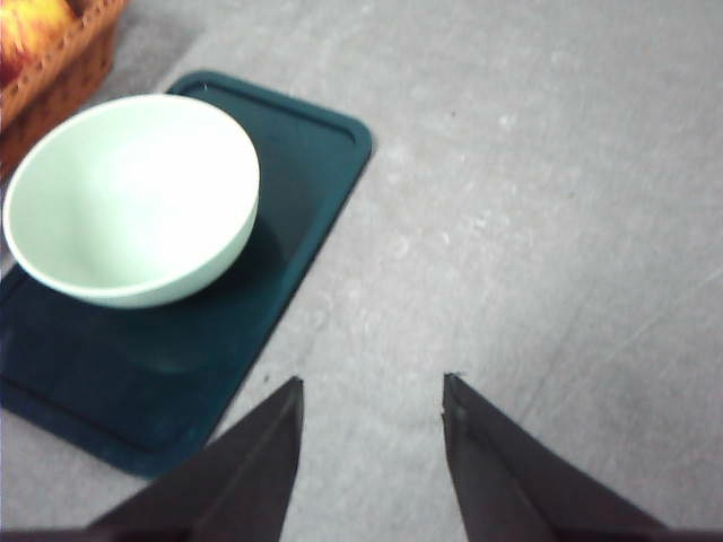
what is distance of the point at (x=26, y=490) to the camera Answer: 262 millimeters
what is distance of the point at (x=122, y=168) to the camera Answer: 325 millimeters
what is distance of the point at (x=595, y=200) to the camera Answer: 356 millimeters
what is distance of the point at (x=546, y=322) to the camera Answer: 311 millimeters
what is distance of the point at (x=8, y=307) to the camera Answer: 308 millimeters
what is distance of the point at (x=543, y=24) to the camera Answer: 444 millimeters
